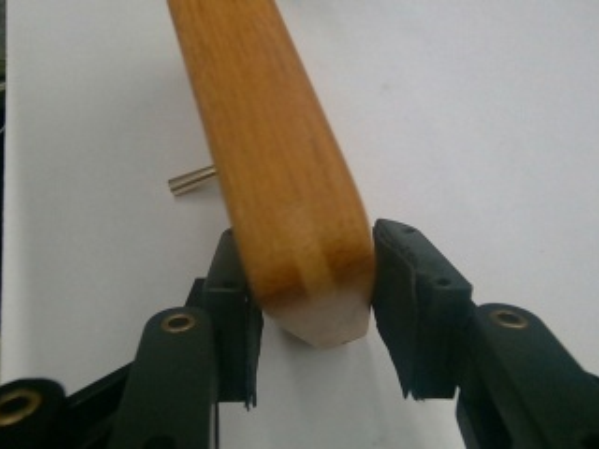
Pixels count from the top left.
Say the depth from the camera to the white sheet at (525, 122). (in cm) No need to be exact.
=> 28 cm
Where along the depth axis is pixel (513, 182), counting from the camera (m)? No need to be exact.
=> 0.25 m
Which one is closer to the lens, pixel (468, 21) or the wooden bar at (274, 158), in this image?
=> the wooden bar at (274, 158)
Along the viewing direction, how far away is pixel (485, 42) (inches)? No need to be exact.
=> 12 in
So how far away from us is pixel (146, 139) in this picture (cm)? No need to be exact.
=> 19 cm
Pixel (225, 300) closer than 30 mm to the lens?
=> no
